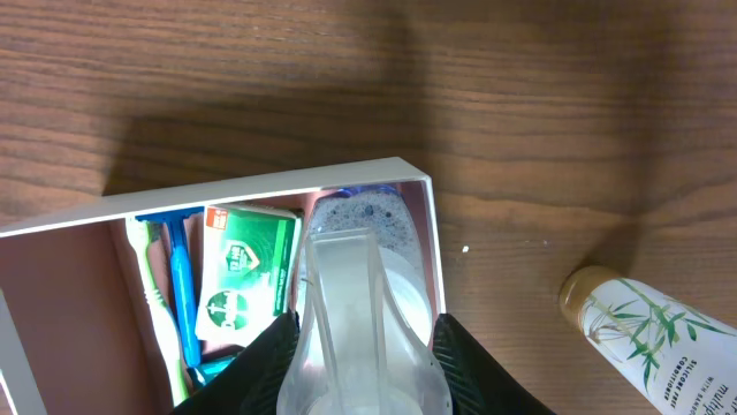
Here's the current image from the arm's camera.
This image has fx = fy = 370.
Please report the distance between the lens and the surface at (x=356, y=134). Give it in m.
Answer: Estimated at 0.234 meters.
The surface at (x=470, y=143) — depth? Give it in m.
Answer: 0.239 meters, roughly.
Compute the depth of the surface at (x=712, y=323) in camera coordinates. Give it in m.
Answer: Roughly 0.179 meters from the viewpoint.
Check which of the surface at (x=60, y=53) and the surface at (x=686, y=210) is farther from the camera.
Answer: Looks like the surface at (x=686, y=210).
